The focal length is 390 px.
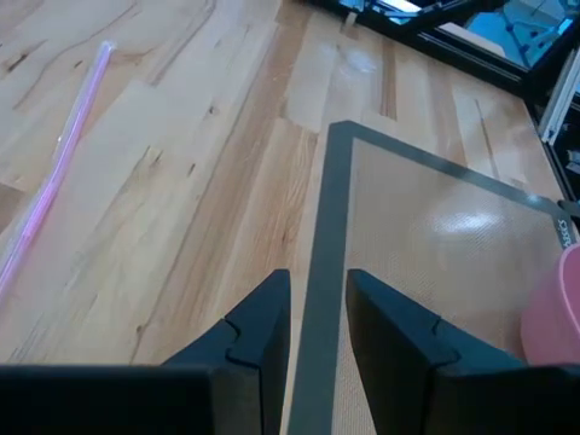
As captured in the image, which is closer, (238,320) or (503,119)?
(238,320)

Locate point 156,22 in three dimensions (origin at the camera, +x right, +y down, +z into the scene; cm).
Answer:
(-14.3, -20.9, 41.7)

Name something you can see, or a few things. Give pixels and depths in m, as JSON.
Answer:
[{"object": "pink straw", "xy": [48, 192], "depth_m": 0.256}]

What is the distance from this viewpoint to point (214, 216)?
29.0 cm

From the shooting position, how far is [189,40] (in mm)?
418

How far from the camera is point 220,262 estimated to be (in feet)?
0.880

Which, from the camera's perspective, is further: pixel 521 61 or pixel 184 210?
pixel 521 61

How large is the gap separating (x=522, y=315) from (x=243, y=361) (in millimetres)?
332

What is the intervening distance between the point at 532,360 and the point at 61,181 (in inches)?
14.67

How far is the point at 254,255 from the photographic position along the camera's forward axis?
28.1 centimetres

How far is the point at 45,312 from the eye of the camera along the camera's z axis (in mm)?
212

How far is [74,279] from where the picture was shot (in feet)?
0.748

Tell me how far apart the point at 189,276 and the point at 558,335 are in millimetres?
262

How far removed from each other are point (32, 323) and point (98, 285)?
3.8cm

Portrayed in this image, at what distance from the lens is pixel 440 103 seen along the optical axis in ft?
1.733

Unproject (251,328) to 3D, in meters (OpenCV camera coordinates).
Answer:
(-0.007, 0.020, 0.070)

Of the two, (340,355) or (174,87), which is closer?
(340,355)

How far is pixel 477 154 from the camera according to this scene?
18.89 inches
